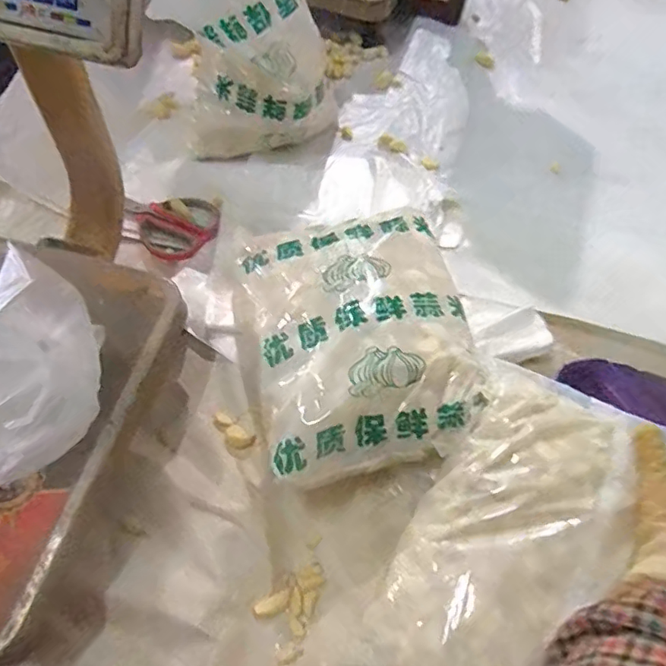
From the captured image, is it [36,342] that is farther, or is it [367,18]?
[367,18]

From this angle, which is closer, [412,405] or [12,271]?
[12,271]

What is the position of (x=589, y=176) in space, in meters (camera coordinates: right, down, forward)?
(0.355, -0.216, 0.757)

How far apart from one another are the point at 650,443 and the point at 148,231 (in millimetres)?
575

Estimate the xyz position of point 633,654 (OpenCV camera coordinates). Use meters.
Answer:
(0.173, 0.186, 0.311)

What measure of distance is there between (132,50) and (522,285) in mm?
474

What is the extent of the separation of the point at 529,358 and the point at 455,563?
246mm

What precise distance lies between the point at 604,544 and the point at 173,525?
1.180 feet

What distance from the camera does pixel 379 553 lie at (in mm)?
498

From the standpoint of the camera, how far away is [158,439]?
541 millimetres

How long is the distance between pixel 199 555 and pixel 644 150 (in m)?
0.78

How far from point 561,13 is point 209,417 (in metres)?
0.88

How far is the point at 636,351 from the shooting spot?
0.59 metres

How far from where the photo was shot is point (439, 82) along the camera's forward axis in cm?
82.9

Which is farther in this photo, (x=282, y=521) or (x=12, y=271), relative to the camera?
(x=282, y=521)

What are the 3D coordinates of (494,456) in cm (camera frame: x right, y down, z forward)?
(13.3, 10.2, 44.6)

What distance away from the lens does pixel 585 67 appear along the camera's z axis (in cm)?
85.5

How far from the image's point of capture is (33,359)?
1.198 ft

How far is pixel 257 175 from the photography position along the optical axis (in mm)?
701

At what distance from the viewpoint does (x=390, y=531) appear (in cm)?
50.4

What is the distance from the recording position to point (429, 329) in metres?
0.49

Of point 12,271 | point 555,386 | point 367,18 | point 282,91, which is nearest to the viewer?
point 12,271

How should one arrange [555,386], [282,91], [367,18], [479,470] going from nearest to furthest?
1. [479,470]
2. [555,386]
3. [282,91]
4. [367,18]
